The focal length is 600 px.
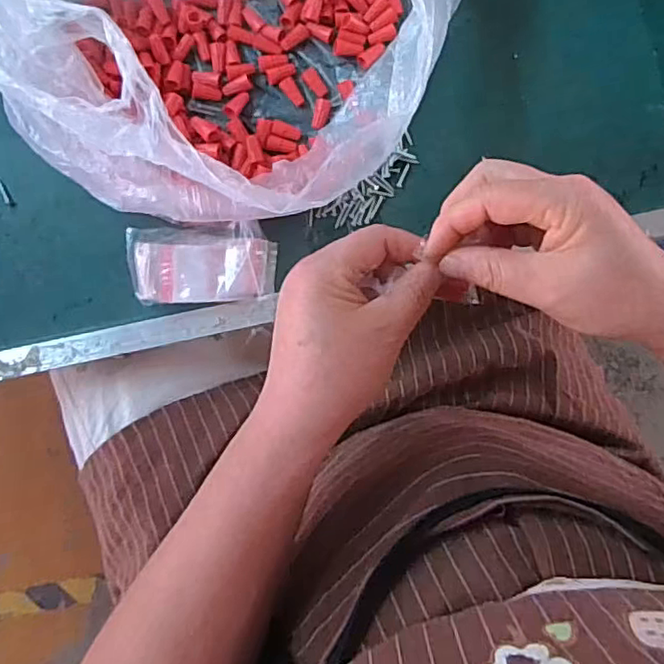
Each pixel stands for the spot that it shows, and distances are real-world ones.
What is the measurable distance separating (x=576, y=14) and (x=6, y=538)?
1.346m

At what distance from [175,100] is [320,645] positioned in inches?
13.64

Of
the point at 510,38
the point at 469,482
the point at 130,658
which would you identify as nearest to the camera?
the point at 130,658

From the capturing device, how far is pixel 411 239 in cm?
31.1

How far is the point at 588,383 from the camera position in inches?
19.05

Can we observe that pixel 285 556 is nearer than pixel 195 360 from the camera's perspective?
Yes

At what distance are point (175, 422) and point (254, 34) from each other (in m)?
0.298

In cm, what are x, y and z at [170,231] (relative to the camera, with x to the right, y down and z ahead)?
(-11.6, -7.6, 42.4)

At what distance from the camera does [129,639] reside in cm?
30.6

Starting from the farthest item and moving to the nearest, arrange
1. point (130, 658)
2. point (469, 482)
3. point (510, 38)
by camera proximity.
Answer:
point (510, 38), point (469, 482), point (130, 658)

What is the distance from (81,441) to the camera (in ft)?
1.625

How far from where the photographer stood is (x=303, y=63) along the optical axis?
16.83 inches

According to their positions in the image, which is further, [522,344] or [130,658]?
[522,344]

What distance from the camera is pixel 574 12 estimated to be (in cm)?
42.0

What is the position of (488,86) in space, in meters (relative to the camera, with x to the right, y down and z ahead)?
(0.123, -0.193, 0.435)

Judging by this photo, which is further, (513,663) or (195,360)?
(195,360)

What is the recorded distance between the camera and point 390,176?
1.421ft

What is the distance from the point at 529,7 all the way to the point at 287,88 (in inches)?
7.89

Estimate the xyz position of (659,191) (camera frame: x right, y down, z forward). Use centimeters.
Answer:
(24.8, -10.9, 43.5)

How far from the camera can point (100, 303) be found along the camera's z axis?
44.5 cm

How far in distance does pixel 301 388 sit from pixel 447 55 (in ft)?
0.944

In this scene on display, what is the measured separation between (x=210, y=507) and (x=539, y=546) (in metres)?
0.162

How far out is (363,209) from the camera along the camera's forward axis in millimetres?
436
